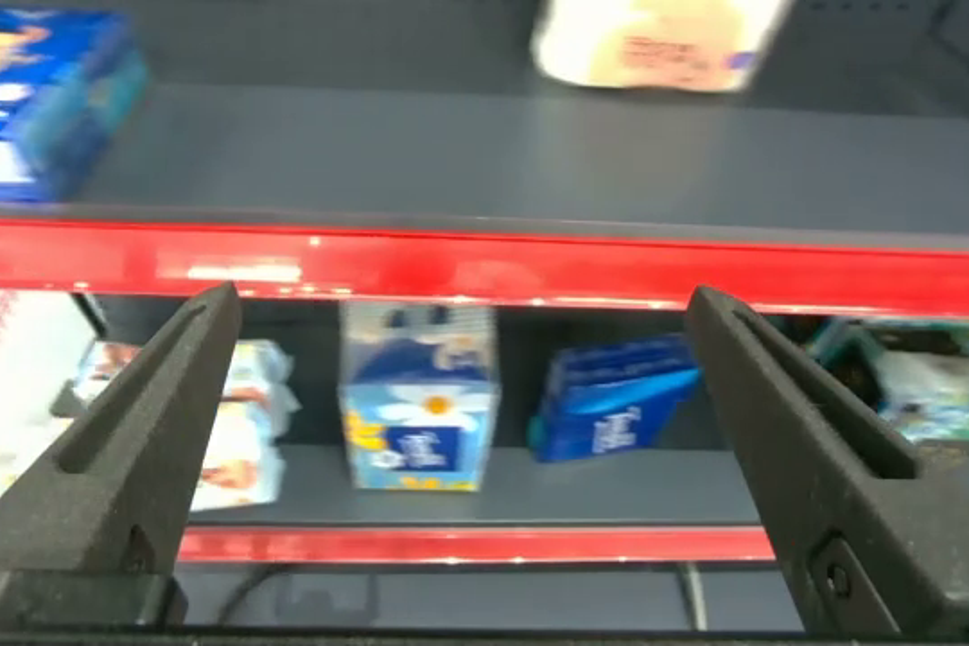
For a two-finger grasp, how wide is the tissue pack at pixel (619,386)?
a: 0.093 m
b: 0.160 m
b
